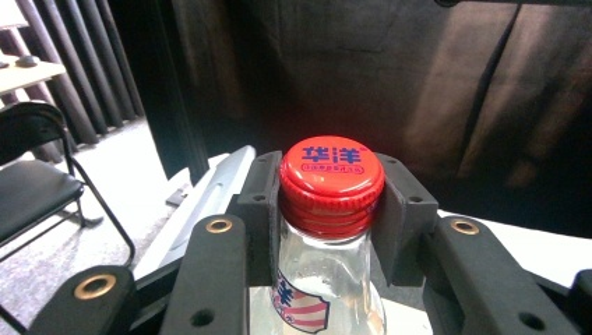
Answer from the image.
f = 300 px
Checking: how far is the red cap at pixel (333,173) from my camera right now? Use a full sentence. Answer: Relative to the camera, the red cap at pixel (333,173) sits at a depth of 88 millimetres.
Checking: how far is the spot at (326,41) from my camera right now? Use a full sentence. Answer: Relative to the camera, the spot at (326,41) sits at a depth of 1089 millimetres.
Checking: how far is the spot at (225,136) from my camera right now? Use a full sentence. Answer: Relative to the camera, the spot at (225,136) sits at a depth of 1534 millimetres.
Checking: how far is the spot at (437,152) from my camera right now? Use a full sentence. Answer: Relative to the camera, the spot at (437,152) sits at a depth of 1152 millimetres.
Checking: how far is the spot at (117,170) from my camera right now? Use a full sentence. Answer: Relative to the camera, the spot at (117,170) sits at a depth of 1823 millimetres.
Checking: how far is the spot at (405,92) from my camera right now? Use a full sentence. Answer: Relative to the camera, the spot at (405,92) sits at a depth of 1080 millimetres.
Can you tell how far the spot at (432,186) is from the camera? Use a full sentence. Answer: Seen from the camera, the spot at (432,186) lies at a depth of 1241 millimetres.
